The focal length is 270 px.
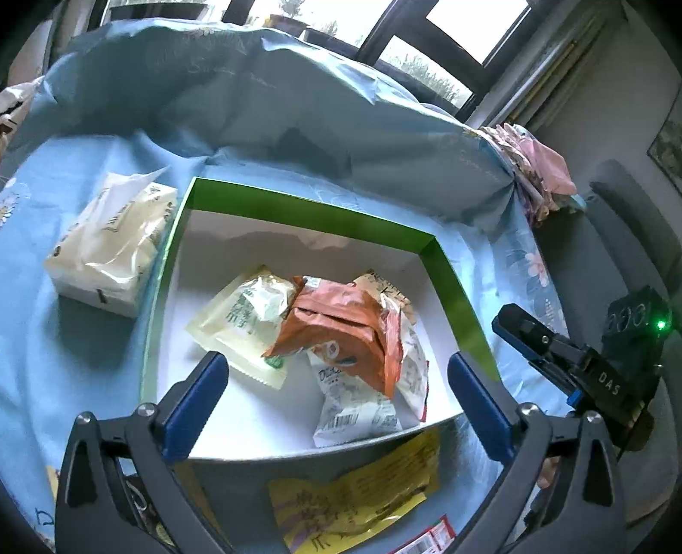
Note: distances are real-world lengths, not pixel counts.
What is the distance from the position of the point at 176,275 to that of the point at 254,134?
300 mm

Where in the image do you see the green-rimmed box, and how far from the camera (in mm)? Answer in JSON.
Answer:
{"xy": [451, 293], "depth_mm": 269}

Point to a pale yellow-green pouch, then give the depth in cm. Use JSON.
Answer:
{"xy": [250, 320], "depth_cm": 19.1}

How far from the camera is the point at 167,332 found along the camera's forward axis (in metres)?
0.151

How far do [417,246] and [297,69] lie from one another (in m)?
0.353

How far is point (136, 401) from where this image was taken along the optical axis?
12.4 centimetres

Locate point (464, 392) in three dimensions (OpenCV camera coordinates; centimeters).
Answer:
(5.0, 4.6, 9.0)

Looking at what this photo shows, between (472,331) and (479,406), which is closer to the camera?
(479,406)

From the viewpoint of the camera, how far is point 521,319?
147 millimetres

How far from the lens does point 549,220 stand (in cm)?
71.3

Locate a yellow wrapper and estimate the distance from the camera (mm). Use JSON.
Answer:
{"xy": [352, 501], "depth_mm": 138}

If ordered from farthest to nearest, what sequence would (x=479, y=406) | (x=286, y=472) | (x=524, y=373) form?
(x=524, y=373) > (x=286, y=472) > (x=479, y=406)

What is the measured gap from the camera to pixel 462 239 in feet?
1.613

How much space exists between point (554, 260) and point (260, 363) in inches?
36.37

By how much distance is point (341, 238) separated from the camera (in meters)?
0.276

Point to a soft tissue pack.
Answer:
(111, 242)

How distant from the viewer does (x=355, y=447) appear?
0.116 meters

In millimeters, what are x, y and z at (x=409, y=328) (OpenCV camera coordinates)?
(60, 45, 220)

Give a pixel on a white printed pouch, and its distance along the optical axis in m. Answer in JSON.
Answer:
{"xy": [352, 405], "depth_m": 0.169}

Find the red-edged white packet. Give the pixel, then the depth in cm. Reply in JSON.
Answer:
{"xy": [411, 363], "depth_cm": 19.6}

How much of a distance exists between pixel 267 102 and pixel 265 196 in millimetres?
257

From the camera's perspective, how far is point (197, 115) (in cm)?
30.8
